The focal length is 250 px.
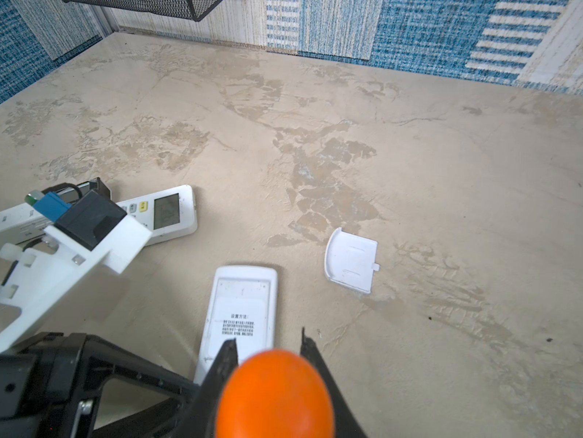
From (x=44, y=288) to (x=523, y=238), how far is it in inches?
14.38

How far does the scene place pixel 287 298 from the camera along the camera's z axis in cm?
21.4

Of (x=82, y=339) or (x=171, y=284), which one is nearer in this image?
(x=82, y=339)

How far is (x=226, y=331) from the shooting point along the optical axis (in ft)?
0.628

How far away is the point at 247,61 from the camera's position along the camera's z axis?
1.430 feet

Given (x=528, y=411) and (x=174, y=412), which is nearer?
(x=174, y=412)

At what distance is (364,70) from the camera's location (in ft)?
1.324

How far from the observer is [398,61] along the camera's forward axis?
42.6cm

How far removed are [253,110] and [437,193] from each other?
0.257 meters

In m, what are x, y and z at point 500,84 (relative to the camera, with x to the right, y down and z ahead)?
(0.312, -0.190, 0.402)

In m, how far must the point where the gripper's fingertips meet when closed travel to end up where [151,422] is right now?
0.108

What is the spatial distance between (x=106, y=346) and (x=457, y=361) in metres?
0.234

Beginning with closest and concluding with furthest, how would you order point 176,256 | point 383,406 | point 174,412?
point 174,412, point 383,406, point 176,256

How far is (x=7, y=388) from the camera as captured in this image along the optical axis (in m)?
0.085

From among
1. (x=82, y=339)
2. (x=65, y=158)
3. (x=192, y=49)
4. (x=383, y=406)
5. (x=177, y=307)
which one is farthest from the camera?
(x=192, y=49)

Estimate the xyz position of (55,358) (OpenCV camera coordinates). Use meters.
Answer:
(-0.105, 0.058, 0.100)

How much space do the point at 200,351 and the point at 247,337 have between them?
0.128ft

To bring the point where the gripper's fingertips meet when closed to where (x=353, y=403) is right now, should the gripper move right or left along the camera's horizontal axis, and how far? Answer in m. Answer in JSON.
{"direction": "right", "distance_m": 0.053}

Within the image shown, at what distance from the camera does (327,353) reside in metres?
0.193

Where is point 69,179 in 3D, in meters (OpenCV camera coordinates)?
(-0.287, -0.047, 0.290)

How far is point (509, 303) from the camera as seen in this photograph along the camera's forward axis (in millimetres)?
215

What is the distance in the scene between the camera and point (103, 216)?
142mm

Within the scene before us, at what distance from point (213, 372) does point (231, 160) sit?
0.261 meters

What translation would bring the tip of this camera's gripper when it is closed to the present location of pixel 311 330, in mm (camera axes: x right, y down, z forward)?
(26, 34, 107)

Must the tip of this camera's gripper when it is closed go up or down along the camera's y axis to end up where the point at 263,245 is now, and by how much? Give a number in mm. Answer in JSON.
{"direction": "up", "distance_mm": 25}

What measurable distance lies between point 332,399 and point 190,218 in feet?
0.690

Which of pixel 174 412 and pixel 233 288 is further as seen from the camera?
pixel 233 288
